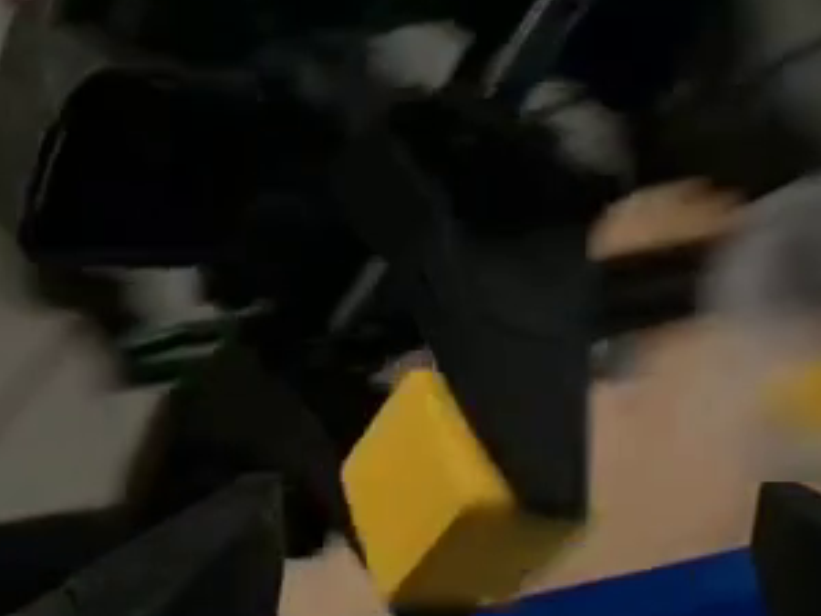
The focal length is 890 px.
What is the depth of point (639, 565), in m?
0.516
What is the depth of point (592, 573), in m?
0.524
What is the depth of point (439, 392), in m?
0.155
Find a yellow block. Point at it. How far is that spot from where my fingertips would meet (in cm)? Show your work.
Where the fingertips would meet: pixel (524, 515), depth ≈ 10.9 cm
Yellow block: pixel (452, 543), depth ≈ 14.5 cm
Ahead = object depth − fingertip depth = 14.5 − 10.9 = 3.6 cm
Right of the fingertips ≈ -0.8 cm
Down from the fingertips ≈ 1.1 cm
Total distance = √(ahead² + right² + down²) = √(3.6² + (-0.8)² + 1.1²) = 3.8 cm
